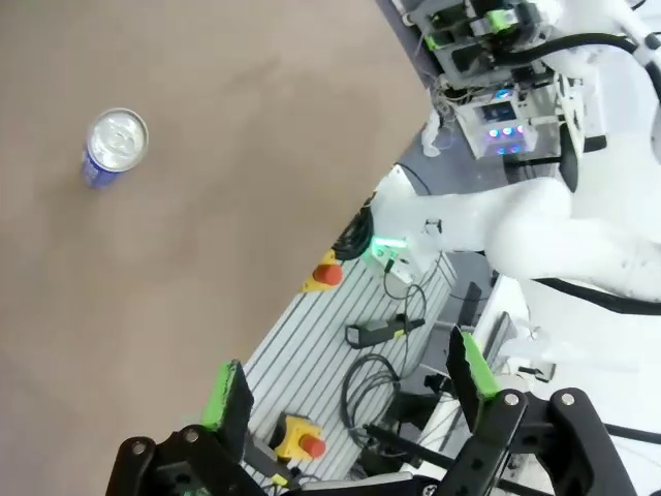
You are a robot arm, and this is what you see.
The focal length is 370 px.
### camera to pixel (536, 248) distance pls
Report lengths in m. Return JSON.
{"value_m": 0.509}

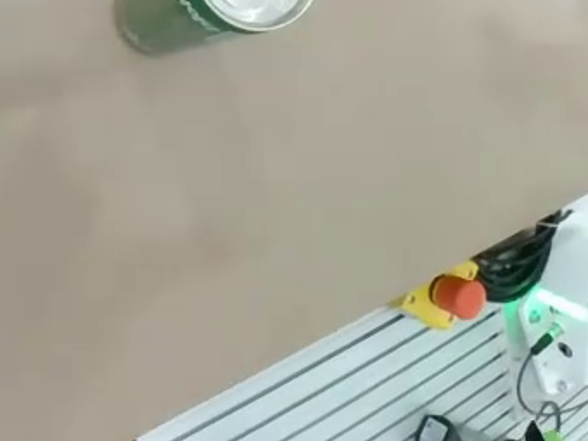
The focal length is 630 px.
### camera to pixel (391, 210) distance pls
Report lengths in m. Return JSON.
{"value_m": 0.433}

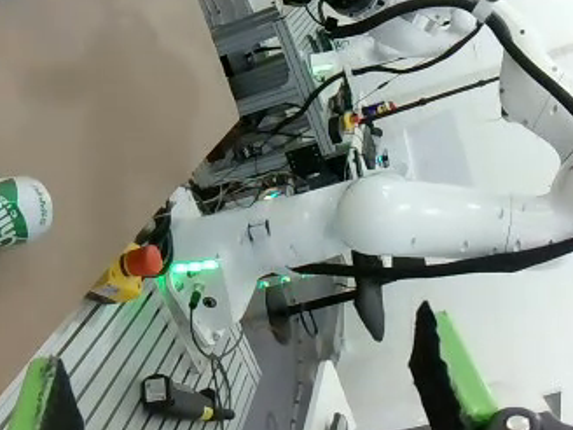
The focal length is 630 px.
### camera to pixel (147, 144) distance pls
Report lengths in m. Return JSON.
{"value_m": 0.744}

